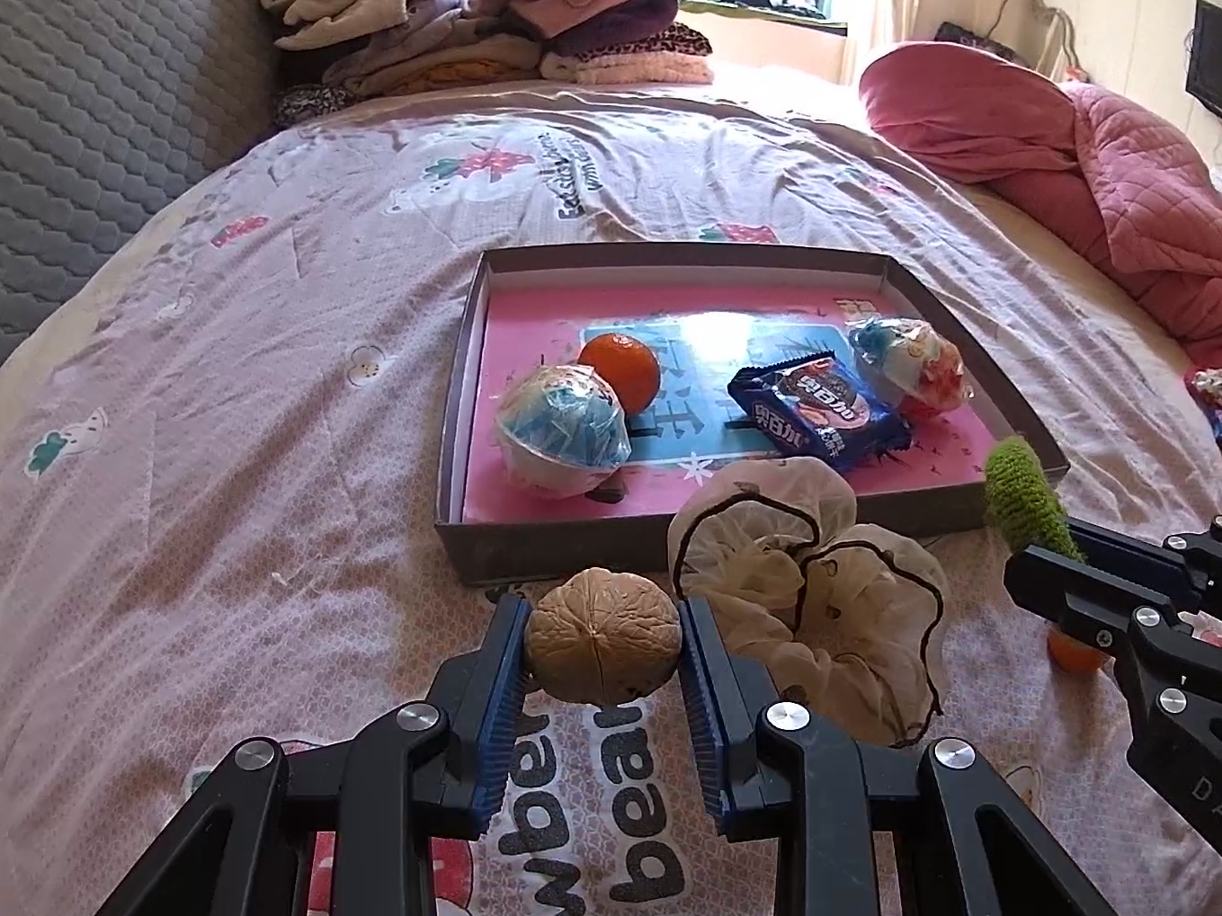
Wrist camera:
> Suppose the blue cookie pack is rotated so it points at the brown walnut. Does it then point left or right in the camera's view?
left
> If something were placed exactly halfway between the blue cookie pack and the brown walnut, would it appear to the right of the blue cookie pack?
no
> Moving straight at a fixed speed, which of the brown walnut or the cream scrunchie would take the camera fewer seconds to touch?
the brown walnut
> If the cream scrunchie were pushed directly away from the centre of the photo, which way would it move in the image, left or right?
right
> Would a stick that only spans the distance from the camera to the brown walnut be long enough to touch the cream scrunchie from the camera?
no
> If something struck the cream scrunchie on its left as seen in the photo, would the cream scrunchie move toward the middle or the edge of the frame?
the edge
